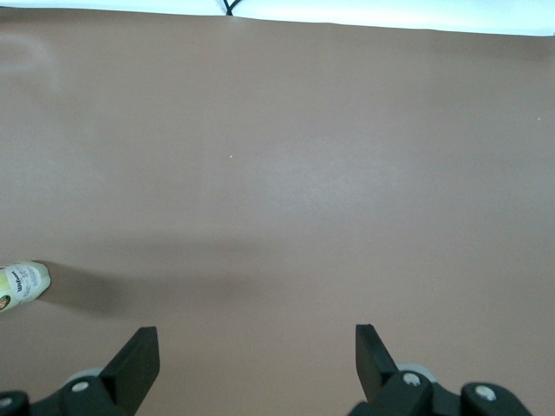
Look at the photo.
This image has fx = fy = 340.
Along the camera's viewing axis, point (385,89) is 63cm out.
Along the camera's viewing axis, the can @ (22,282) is 55cm out.
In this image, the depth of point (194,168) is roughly 63cm.
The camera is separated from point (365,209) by 64cm.
